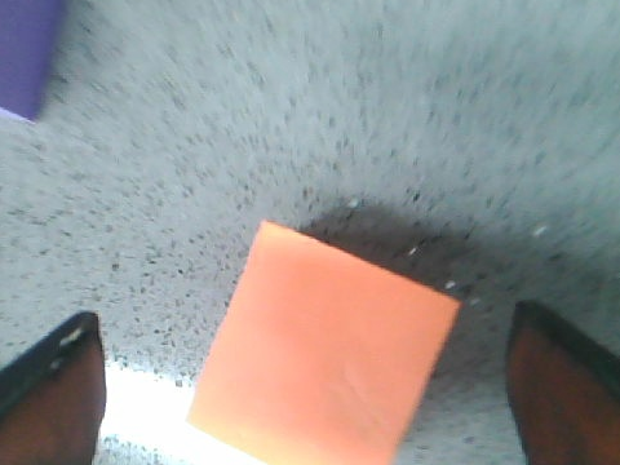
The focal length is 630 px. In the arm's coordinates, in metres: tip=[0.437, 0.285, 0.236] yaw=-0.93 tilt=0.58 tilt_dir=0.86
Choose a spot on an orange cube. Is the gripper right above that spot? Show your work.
Orange cube: at (327, 345)
Where the gripper would land: (350, 342)
Offset right in the image ≈ -0.006 m
Offset up in the image ≈ -0.001 m
Image right, in the arm's axes = (cos(yaw), sin(yaw)) = (cos(-0.93), sin(-0.93)) = (0.598, -0.802)
Image up, in the arm's axes = (-sin(yaw), cos(yaw)) = (0.802, 0.598)
Move = offset right × image right + offset up × image up = -0.006 × (0.598, -0.802) + (-0.001) × (0.802, 0.598) = (-0.004, 0.004) m
Target = tip + move = (0.437, 0.285) + (-0.004, 0.004) = (0.433, 0.289) m
Distance to move = √((-0.004)² + 0.004²) = 0.006 m
Lined up (within 0.02 m)? 0.006 < 0.02, so yes
